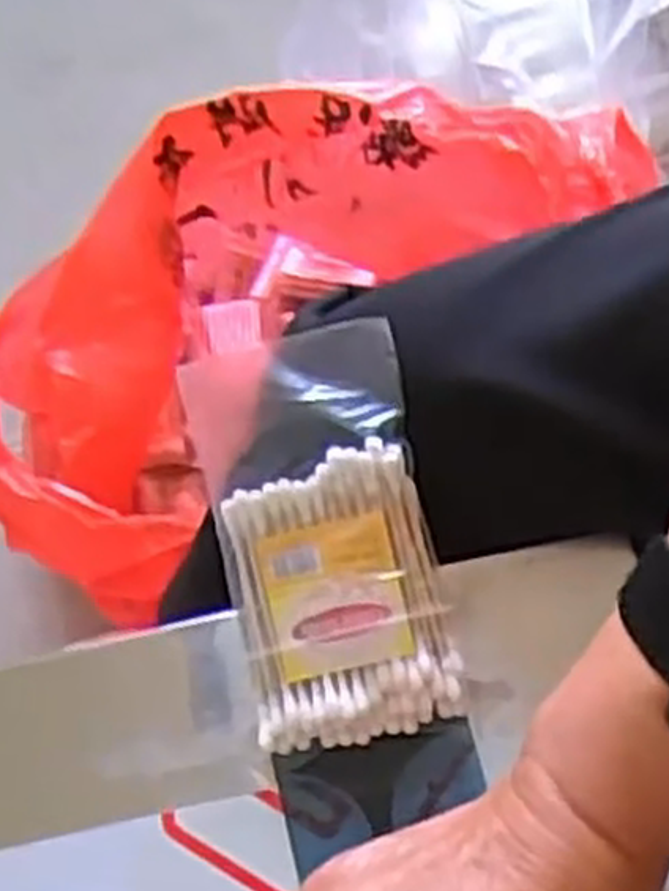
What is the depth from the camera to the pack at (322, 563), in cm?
37.8
